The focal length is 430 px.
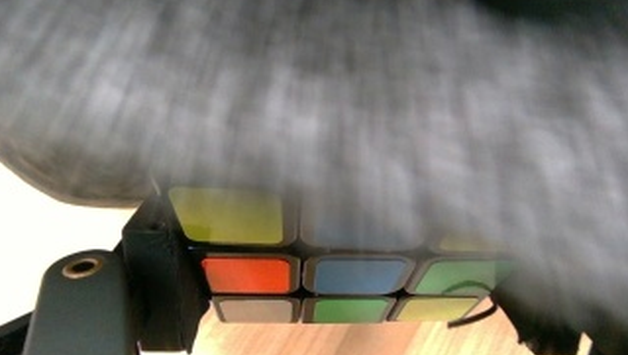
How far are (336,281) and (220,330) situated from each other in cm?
7.7

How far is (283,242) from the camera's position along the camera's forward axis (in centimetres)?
8.3

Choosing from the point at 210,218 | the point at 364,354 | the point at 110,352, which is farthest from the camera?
the point at 364,354

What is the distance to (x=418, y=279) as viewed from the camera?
9.2cm

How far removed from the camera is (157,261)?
0.077m

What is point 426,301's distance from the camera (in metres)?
0.098

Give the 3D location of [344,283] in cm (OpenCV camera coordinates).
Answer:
(0.7, 2.3, 9.3)

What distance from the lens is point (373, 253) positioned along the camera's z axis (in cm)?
8.5

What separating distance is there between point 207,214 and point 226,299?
0.029m

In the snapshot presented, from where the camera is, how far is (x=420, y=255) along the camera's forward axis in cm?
8.6

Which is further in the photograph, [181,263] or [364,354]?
[364,354]

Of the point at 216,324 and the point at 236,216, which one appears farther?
the point at 216,324

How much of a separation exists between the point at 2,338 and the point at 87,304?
0.069ft

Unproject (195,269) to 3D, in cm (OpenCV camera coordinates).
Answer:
(-2.5, 1.9, 8.8)

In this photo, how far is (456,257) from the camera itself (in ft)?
0.285

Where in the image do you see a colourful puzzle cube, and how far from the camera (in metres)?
(305, 273), 0.090 metres

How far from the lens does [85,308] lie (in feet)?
0.209

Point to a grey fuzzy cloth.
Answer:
(295, 69)
